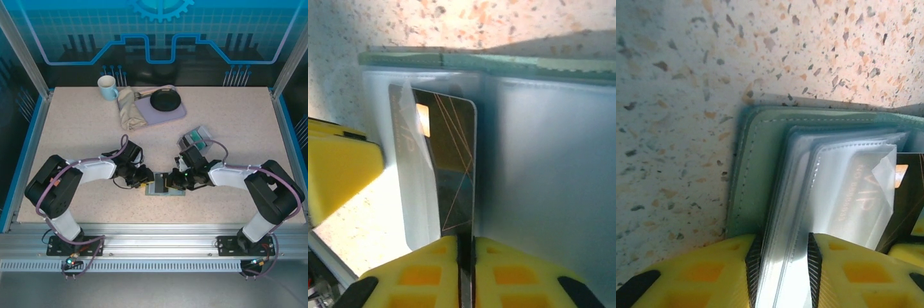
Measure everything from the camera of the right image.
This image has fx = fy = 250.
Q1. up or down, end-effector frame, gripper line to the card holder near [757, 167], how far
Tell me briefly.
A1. 3.4 cm up relative to the gripper axis.

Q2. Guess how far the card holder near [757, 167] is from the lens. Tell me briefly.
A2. It's 7.6 cm away.

